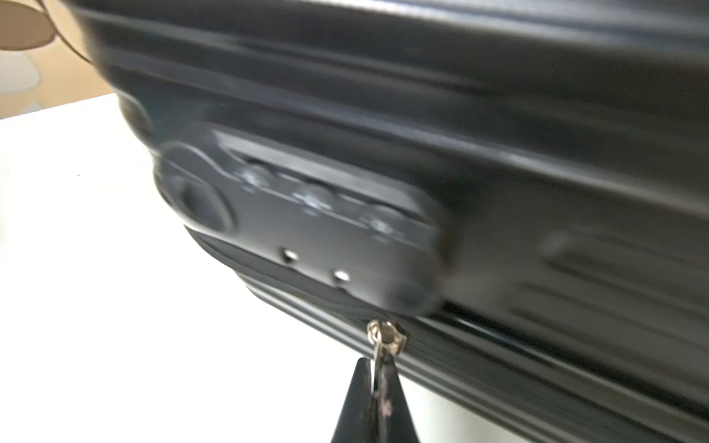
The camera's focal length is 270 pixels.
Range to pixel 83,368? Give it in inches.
Its depth is about 7.3in.

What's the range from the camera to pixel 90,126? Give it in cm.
That's 37.8cm.

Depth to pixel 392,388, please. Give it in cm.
It's about 7.5cm away.

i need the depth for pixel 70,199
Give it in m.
0.287m.

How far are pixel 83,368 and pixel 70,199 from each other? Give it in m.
Somewhere around 0.190m.

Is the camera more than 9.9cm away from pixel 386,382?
No.

